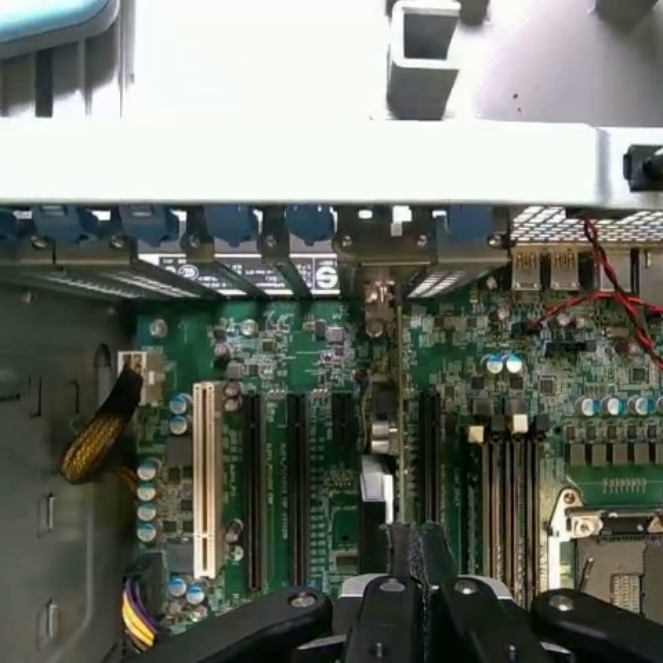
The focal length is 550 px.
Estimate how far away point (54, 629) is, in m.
0.20
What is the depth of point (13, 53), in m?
0.25
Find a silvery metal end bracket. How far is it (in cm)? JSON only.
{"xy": [421, 79], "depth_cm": 24.5}
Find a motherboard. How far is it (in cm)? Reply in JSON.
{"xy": [560, 459], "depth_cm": 26.1}
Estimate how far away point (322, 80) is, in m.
0.28
